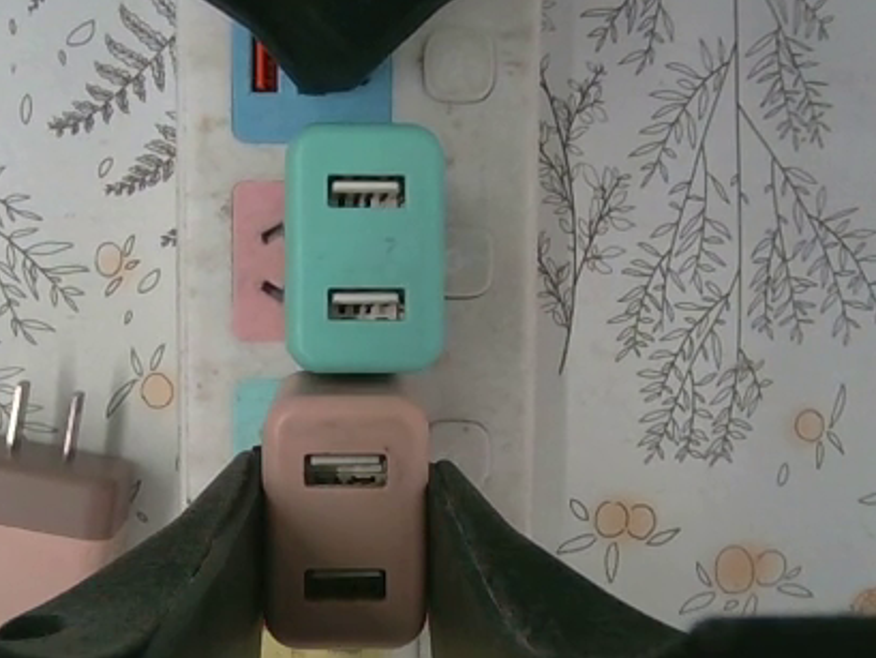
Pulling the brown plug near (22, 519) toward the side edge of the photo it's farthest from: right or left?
right
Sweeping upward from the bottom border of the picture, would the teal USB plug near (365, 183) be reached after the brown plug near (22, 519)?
yes
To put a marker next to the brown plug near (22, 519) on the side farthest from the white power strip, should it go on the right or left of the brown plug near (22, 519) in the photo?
left
